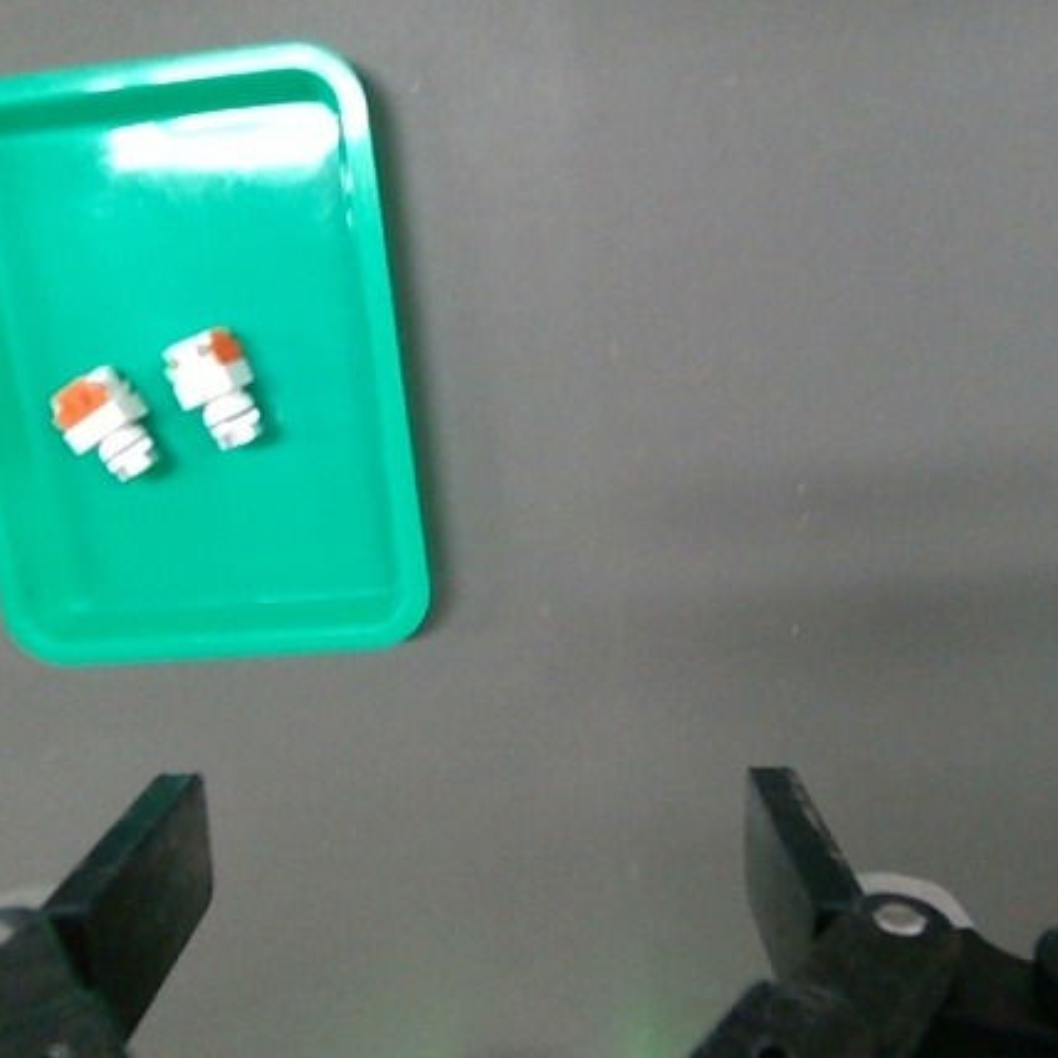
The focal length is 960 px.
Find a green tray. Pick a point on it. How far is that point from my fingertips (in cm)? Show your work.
Where the fingertips would meet: pixel (481, 837), depth ≈ 16.4 cm
Green tray: pixel (107, 211), depth ≈ 54.0 cm
Forward = object depth − fingertip depth = 54.0 − 16.4 = 37.6 cm
Right of the fingertips ≈ -23.6 cm
Down from the fingertips ≈ -21.2 cm
Total distance = √(forward² + right² + down²) = √(37.6² + (-23.6)² + (-21.2)²) = 49.2 cm
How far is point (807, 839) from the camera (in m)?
0.125
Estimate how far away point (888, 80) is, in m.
0.491
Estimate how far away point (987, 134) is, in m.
0.493
